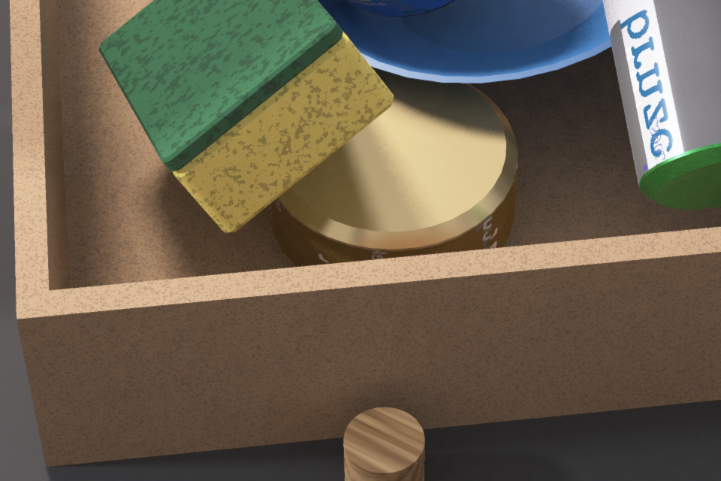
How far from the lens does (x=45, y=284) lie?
0.689 m

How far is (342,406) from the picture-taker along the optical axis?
2.398ft

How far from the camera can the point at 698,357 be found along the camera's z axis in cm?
73.3

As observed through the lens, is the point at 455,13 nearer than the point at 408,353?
No

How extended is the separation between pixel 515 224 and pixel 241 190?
0.118 meters

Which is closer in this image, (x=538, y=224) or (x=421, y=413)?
(x=421, y=413)

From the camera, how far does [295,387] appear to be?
28.37 inches

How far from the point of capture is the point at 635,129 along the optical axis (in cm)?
73.4

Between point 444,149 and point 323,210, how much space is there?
0.160 ft

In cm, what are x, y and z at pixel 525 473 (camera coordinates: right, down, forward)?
(5.2, 7.4, 73.3)

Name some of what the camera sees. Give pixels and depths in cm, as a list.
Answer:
- can (407,182): 76.4 cm
- cylinder (384,446): 70.9 cm

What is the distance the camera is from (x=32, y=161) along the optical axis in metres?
0.722

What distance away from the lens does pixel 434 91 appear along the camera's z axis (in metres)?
0.791

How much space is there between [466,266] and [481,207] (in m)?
0.070

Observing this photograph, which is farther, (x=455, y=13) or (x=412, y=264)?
(x=455, y=13)

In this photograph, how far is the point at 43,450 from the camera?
730 millimetres

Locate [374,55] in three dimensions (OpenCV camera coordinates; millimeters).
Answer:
(5, -63, 795)

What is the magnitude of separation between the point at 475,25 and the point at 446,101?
45 millimetres
